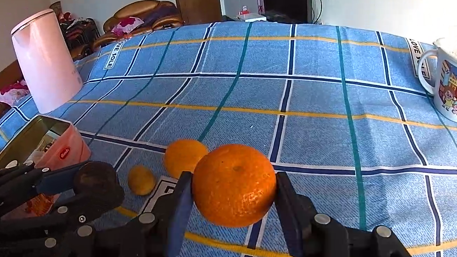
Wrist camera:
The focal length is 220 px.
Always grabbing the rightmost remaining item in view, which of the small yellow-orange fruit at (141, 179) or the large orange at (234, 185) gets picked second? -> The small yellow-orange fruit.
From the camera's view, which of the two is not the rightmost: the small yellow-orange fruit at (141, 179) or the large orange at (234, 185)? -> The small yellow-orange fruit.
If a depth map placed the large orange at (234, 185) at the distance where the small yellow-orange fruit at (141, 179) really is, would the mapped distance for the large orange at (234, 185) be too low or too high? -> Too high.
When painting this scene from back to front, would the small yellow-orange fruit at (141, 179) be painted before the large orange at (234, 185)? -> Yes.
